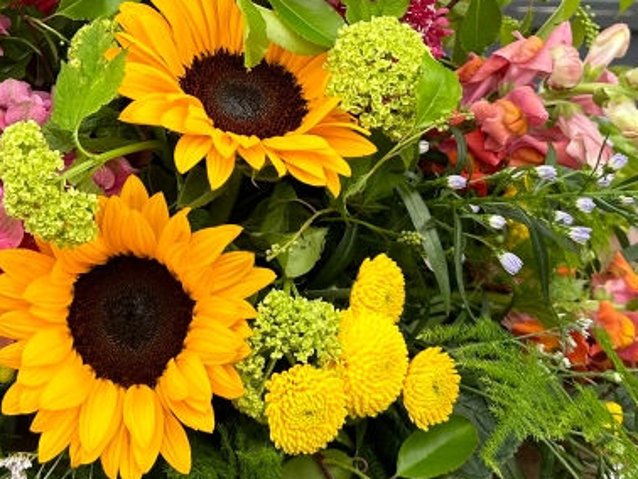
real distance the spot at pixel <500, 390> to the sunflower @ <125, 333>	153 millimeters
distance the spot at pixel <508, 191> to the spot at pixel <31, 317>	208 millimeters
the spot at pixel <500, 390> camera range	601 millimeters
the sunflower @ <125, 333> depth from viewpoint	578 millimeters
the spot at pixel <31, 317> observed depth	576 millimeters
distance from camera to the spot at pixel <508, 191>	633 millimeters
